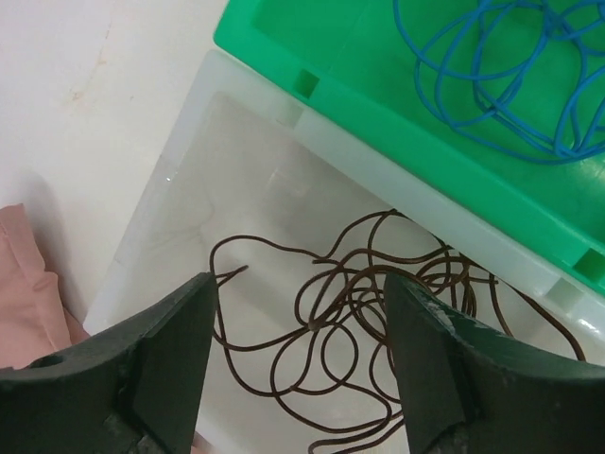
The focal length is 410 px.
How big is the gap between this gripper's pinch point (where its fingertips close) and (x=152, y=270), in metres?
0.061

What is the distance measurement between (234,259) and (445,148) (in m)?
0.139

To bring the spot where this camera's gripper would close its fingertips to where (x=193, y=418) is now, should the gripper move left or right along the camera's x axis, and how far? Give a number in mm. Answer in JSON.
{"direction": "left", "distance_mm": 30}

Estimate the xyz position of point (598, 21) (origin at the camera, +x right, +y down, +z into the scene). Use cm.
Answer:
(10.9, -7.5, 14.8)

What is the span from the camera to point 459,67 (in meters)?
0.171

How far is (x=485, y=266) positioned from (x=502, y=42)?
0.351ft

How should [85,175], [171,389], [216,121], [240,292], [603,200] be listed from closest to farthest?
[171,389] < [216,121] < [603,200] < [240,292] < [85,175]

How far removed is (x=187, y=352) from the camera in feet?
0.361

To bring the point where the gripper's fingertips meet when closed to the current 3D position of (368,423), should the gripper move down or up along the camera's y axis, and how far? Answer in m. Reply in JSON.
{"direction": "down", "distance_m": 0.082}

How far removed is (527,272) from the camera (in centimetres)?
10.6

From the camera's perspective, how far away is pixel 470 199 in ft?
0.354

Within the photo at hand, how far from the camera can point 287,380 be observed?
0.735ft

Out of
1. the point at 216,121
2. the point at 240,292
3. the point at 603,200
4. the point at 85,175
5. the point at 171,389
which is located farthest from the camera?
the point at 85,175

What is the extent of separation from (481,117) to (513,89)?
0.015 m

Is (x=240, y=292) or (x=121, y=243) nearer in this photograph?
(x=121, y=243)

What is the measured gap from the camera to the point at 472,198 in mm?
108

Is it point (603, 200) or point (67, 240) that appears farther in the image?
point (67, 240)

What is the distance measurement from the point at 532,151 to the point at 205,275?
0.455 feet

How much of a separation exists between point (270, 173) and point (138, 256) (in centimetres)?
7.9

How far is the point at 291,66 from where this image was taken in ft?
0.393

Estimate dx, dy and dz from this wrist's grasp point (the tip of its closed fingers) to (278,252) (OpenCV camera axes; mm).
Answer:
(-11, -6, 63)

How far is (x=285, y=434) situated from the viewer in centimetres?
23.0

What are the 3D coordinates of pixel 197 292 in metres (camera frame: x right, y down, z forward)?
(-0.031, 0.019, 0.121)

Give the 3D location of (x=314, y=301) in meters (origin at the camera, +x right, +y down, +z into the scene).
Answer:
(0.006, 0.038, 0.209)

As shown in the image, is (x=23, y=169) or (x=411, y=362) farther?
(x=23, y=169)

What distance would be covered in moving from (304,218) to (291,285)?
3.6 centimetres

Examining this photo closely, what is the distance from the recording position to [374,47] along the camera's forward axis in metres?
0.181
